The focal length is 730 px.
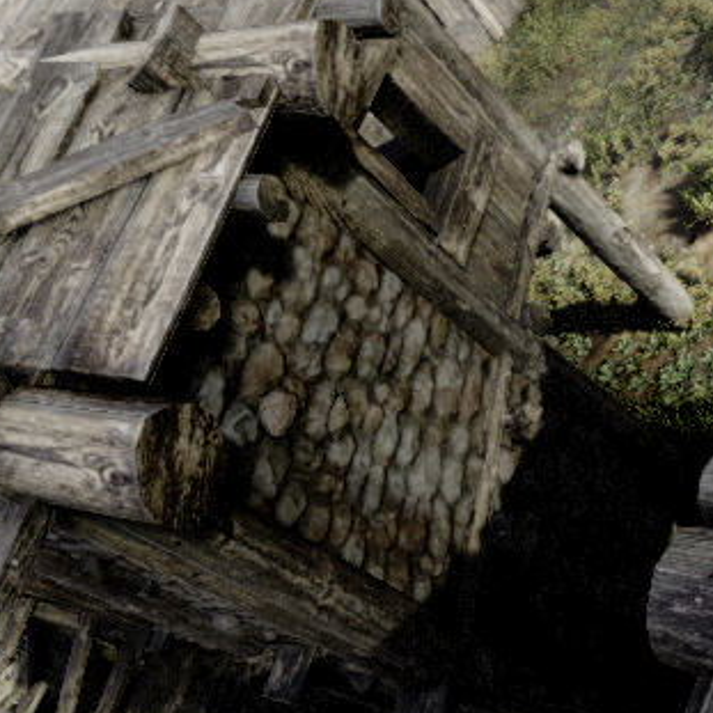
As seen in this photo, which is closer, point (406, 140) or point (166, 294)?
point (166, 294)

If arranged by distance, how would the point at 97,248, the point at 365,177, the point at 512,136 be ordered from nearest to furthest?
the point at 97,248, the point at 365,177, the point at 512,136

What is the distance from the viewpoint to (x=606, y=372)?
9323 mm

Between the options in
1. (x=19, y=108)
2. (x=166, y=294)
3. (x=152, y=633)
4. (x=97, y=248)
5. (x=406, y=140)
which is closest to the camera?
(x=166, y=294)

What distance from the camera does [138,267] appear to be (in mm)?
3986

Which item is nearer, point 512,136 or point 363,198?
point 363,198

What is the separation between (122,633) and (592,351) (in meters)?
7.22

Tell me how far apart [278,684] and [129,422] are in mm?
3777

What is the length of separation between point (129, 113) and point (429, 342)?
8.15 ft

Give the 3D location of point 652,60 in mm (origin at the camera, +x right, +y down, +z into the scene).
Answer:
(4852, -4723, 12205)

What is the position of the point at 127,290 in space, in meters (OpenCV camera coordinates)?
(-1.14, -0.31, 3.92)

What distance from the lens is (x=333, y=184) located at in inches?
204

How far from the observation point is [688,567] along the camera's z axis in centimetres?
179

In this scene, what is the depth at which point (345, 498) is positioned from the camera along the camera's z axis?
15.7 ft

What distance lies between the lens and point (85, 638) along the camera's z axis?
9261mm

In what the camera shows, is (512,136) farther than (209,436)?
Yes

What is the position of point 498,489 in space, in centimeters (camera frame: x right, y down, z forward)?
(114, 107, 567)

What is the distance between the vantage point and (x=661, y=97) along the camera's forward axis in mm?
11543

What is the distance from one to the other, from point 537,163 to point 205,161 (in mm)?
4038

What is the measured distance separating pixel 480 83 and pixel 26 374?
482 cm

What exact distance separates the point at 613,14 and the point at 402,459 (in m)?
11.9

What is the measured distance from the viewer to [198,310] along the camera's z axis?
13.3ft

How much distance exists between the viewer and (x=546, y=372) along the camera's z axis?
6.26 m
